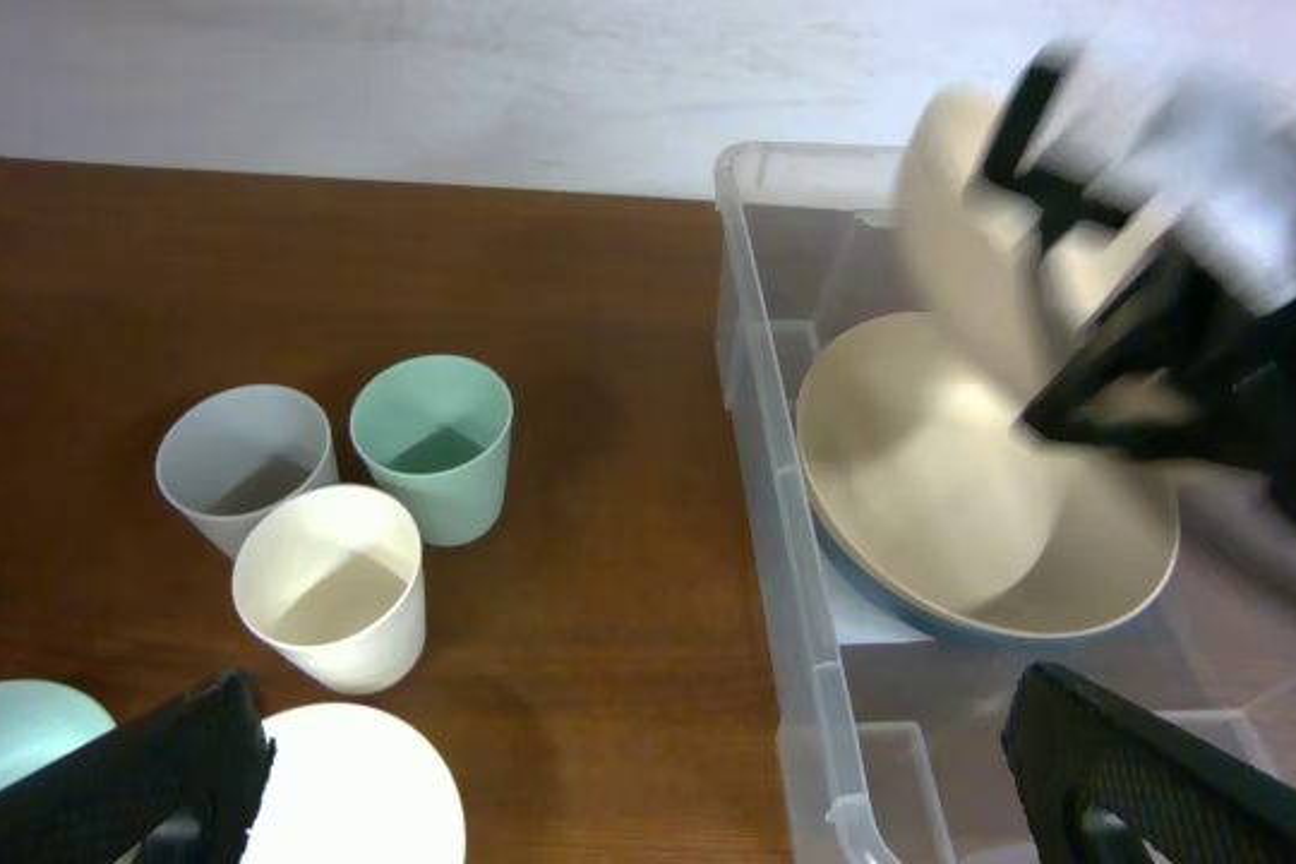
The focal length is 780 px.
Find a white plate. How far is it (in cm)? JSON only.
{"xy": [363, 805], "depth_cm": 33.2}
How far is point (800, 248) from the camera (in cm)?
50.0
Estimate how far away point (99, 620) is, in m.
0.39
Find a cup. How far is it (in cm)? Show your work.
Pixel: (433, 416)
Edges: (432, 356), (432, 543)
Span in pixels = 543 − 356 = 187 px
True span ≈ 9.7 cm
Distance from the camera = focal length × true span / span in pixels = 780 × 9.7 / 187 = 40.5 cm
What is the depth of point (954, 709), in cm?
38.8
